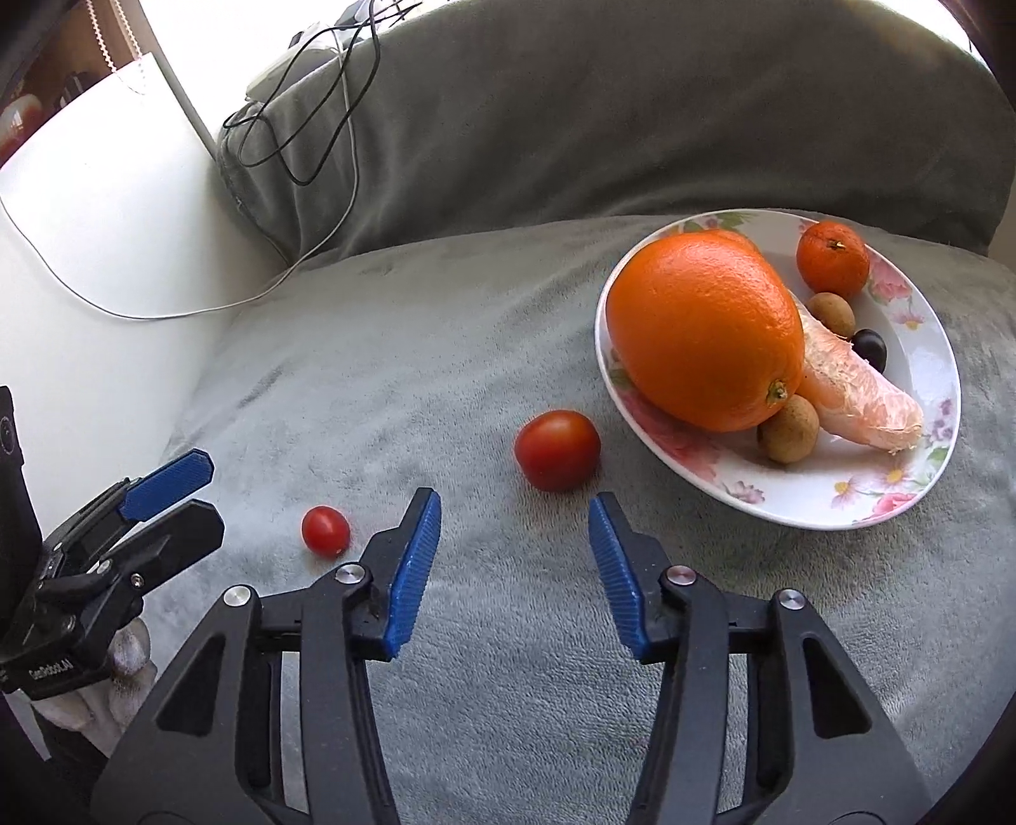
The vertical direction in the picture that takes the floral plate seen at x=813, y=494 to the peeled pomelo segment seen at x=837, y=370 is up.
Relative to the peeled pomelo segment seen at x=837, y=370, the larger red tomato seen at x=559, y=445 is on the left in the image.
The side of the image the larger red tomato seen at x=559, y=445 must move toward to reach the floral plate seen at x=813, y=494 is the right.
